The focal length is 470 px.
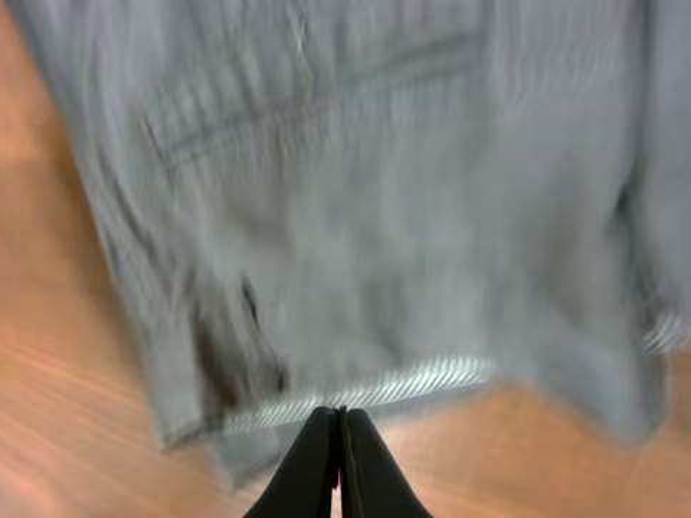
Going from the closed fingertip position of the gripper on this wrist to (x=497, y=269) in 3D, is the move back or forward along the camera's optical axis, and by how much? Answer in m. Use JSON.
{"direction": "forward", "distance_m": 0.071}

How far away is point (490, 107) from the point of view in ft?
0.516

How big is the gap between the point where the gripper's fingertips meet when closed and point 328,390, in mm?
113

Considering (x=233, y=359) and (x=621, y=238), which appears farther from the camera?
(x=233, y=359)

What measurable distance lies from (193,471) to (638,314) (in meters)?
0.232

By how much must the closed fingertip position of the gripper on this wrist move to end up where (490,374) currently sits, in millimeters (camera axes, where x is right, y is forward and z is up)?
(55, 79, -8)

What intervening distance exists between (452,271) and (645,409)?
76mm

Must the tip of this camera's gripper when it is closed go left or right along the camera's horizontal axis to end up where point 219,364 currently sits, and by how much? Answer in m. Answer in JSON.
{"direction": "left", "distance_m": 0.061}

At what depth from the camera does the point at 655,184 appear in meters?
0.141

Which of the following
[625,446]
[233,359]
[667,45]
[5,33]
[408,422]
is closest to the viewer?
[667,45]

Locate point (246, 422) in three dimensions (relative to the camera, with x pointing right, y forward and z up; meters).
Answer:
(-0.047, 0.222, -0.078)

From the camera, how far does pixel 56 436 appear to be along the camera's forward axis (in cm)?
32.0

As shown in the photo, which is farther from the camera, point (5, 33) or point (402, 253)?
point (5, 33)

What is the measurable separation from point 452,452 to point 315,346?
2.78 inches

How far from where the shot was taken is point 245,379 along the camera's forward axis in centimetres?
22.6

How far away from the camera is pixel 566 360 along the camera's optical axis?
16.1 centimetres

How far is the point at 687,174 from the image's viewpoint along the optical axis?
0.137 m

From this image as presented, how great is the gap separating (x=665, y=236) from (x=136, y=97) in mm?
231

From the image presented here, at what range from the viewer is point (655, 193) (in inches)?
5.55

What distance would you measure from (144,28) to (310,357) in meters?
0.174

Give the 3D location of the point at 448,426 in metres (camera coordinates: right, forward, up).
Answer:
(0.041, 0.185, -0.066)

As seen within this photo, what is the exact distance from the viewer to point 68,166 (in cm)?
26.2

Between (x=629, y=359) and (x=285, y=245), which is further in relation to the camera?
(x=285, y=245)

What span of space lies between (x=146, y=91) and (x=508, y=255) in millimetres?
185

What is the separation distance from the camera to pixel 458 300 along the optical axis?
0.174 m

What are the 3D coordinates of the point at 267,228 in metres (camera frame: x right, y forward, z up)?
(-0.035, 0.207, 0.014)

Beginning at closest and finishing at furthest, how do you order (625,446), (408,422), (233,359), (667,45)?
(667,45) < (625,446) < (408,422) < (233,359)
